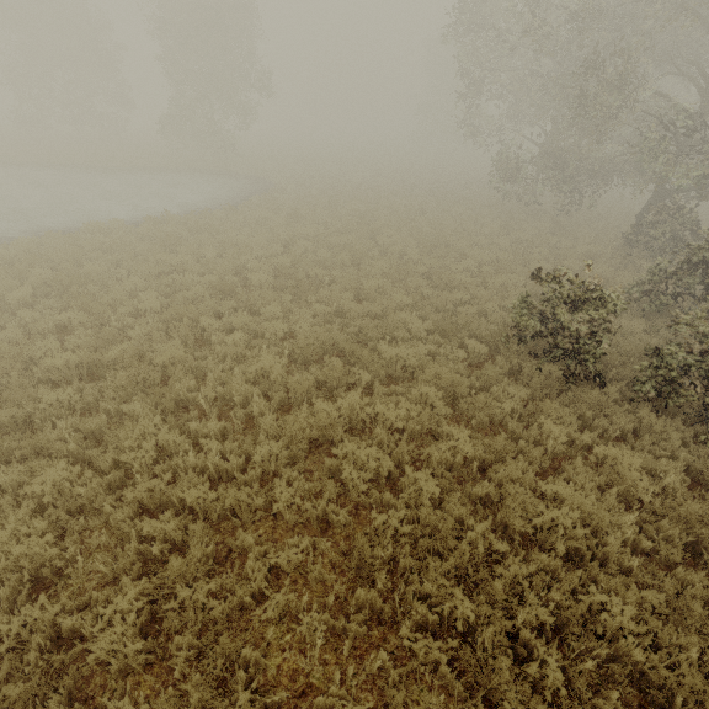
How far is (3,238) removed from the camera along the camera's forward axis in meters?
14.2

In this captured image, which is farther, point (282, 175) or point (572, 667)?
point (282, 175)

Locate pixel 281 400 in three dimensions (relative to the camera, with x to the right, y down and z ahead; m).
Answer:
(-1.38, 0.86, 7.45)

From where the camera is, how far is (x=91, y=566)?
474 cm

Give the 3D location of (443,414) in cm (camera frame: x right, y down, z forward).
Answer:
(161, 107, 715)

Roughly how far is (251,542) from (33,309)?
8.09 m

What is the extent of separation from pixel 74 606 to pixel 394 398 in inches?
203

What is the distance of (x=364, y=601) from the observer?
4479mm

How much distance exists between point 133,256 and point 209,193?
12.2 m

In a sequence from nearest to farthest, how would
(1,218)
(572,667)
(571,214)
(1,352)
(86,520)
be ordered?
(572,667) → (86,520) → (1,352) → (1,218) → (571,214)

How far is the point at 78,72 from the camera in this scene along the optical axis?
32.8 metres

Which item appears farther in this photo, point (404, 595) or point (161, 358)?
point (161, 358)

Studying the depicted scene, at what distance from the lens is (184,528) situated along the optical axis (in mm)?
5055

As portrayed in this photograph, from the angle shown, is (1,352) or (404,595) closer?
(404,595)

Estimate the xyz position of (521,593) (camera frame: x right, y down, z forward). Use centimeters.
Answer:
(191, 273, 458)

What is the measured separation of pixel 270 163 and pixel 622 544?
33176 mm

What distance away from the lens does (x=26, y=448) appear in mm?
5655

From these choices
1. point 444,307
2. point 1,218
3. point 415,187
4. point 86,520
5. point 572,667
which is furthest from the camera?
point 415,187

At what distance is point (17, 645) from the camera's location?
3.84 metres

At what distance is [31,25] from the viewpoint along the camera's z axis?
2961 cm

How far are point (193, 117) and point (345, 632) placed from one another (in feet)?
109

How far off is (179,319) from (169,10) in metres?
28.5

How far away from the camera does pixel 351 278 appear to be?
12.1 m
